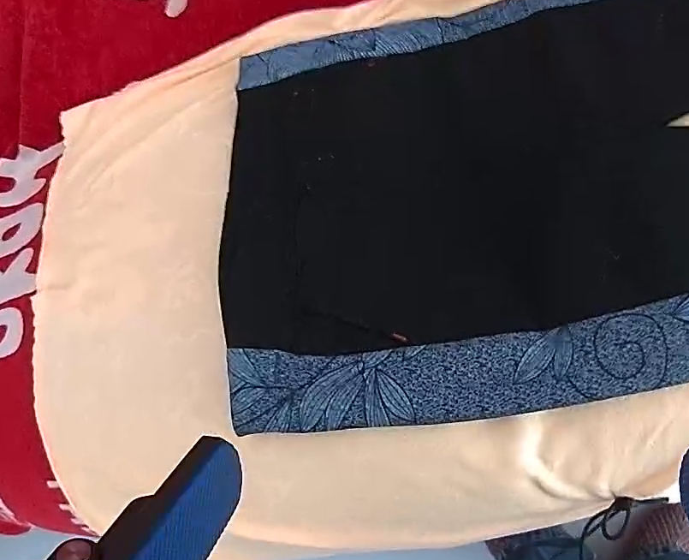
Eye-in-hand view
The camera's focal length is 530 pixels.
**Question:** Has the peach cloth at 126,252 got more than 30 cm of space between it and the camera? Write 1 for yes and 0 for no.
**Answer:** 1

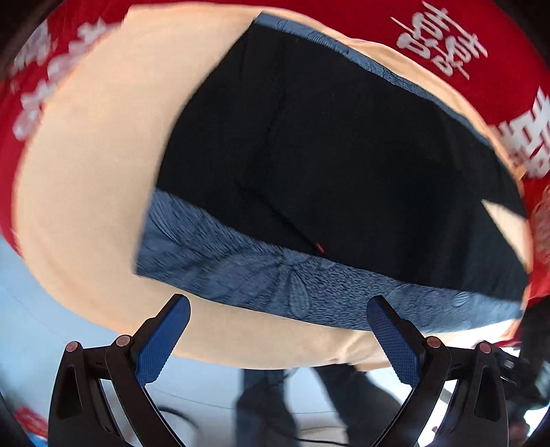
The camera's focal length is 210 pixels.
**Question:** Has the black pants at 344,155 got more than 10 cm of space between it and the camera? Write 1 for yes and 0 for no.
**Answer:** 1

